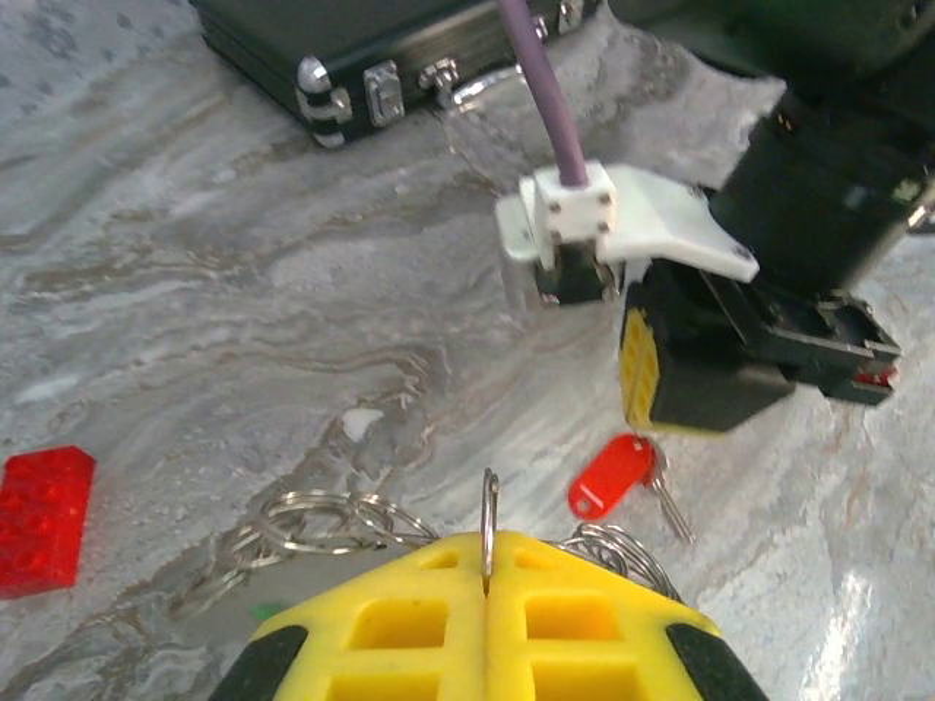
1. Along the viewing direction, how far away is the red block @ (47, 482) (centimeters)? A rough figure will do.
I'd say 26 centimeters.
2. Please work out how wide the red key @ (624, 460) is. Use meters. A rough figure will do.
0.02 meters wide.
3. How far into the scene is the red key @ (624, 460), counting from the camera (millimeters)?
Around 278 millimeters.
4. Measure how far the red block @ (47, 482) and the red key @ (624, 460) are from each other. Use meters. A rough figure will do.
roughly 0.27 meters
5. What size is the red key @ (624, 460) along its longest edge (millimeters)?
52 millimeters end to end.
